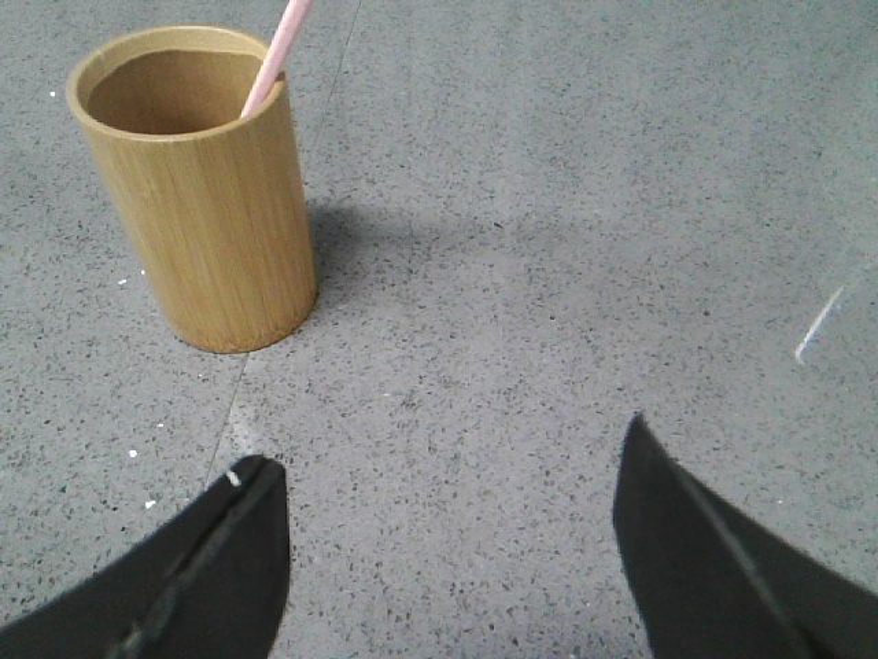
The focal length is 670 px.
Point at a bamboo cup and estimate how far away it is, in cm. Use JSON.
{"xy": [205, 194], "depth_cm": 26.2}
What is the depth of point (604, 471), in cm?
30.6
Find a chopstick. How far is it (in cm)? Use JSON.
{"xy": [275, 56], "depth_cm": 25.9}
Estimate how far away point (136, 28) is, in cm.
54.1
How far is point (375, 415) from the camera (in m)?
0.322
